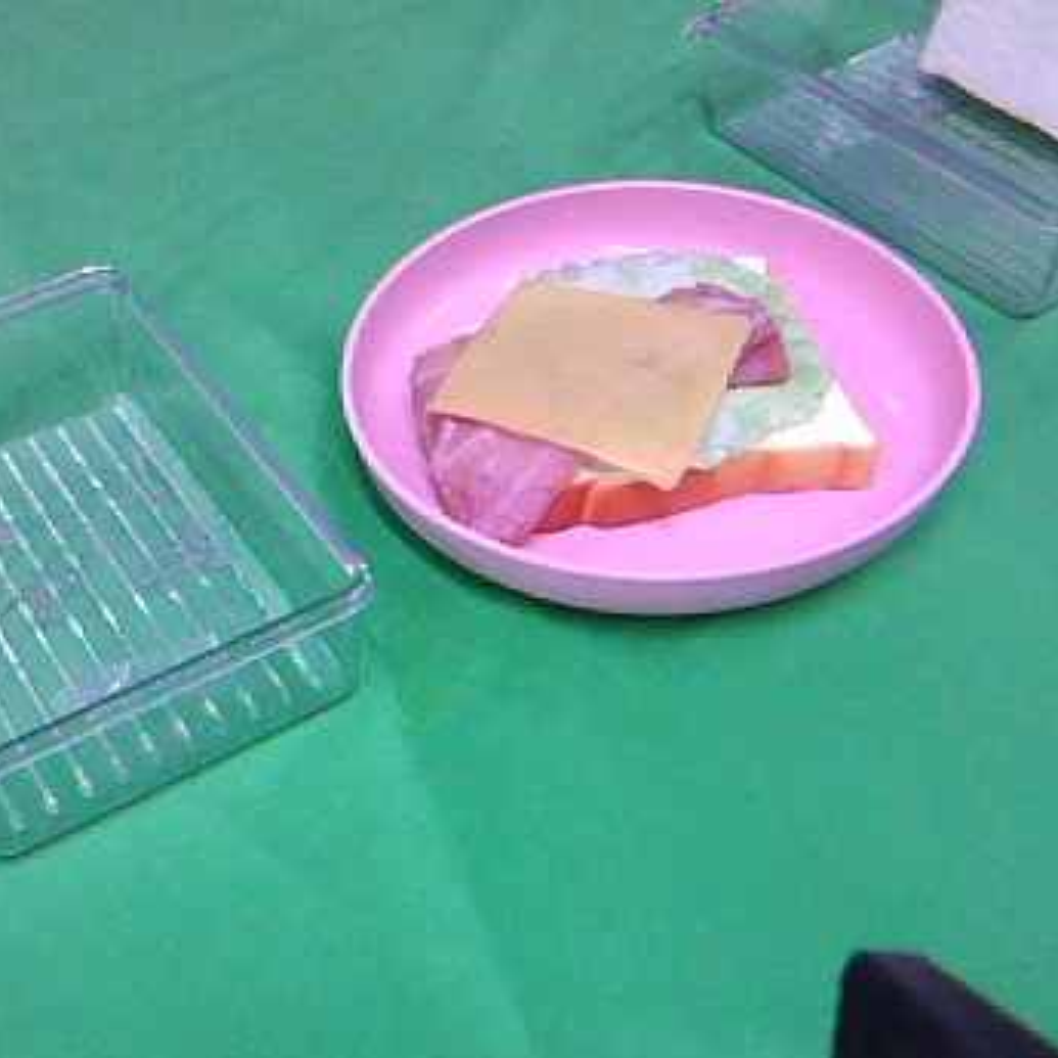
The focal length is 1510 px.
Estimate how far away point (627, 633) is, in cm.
47.3
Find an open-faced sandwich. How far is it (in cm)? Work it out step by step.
Position in the image: (645, 384)
Endpoints: (419, 423), (825, 358)
Size in the image = √((825 - 419)² + (423 - 358)²) = 411 px
True size ≈ 13.9 cm
Depth = focal length × true size / size in the image = 1510 × 13.9 / 411 = 51.1 cm
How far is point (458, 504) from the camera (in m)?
0.50
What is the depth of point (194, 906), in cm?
41.7
